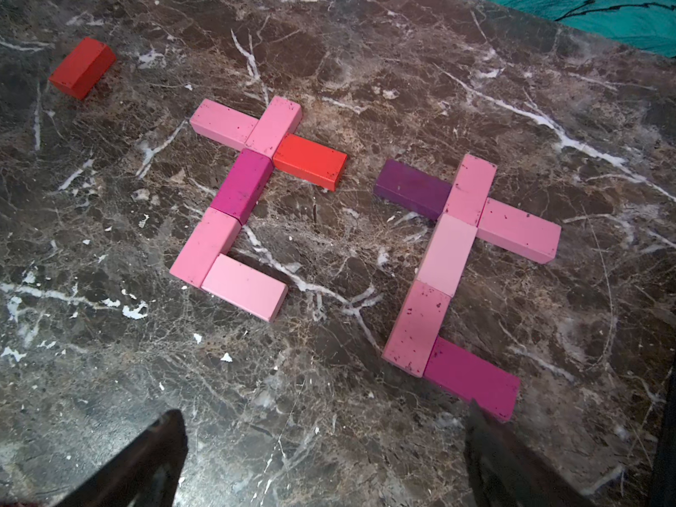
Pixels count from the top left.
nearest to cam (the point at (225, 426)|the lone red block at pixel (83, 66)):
the point at (225, 426)
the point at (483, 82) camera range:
30.7 centimeters
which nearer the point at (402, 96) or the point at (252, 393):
the point at (252, 393)
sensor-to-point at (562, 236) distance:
25.5 centimeters
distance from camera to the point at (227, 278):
21.8 centimeters
